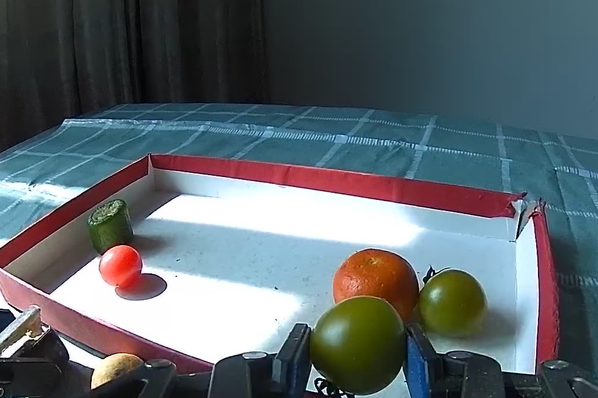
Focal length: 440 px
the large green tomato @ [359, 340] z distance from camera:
128 mm
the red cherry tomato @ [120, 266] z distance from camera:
238 mm
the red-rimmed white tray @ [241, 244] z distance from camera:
295 mm
